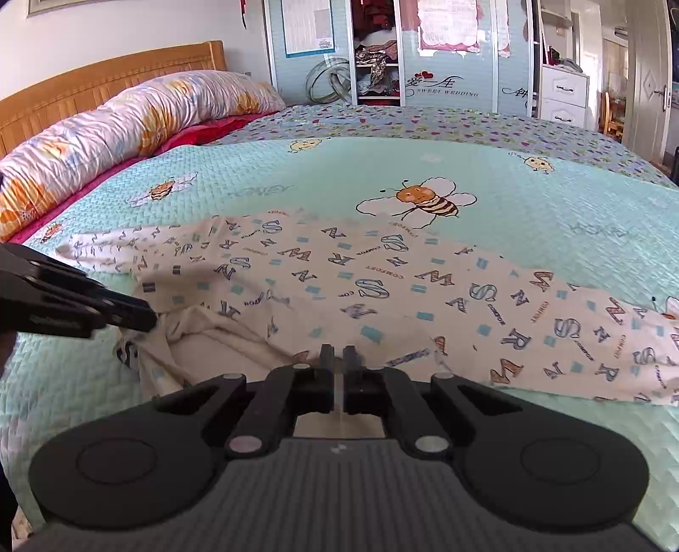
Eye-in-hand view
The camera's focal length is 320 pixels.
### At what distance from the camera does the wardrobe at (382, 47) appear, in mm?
About 1958 mm from the camera.

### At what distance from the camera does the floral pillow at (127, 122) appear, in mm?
About 744 mm from the camera.

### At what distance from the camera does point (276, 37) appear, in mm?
About 1974 mm from the camera.

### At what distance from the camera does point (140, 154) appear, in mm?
About 853 mm from the camera.

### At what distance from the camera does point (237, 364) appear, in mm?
About 207 mm from the camera.

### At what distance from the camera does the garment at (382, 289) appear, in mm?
About 285 mm from the camera.

